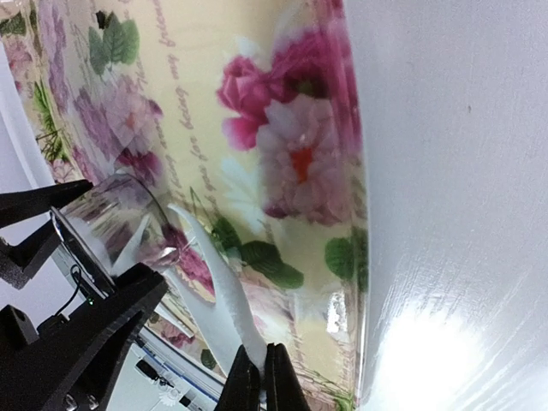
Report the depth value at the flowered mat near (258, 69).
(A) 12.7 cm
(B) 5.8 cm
(B)
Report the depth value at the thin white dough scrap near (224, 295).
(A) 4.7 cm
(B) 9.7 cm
(B)
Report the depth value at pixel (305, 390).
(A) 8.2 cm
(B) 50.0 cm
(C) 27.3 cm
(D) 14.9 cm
(D)
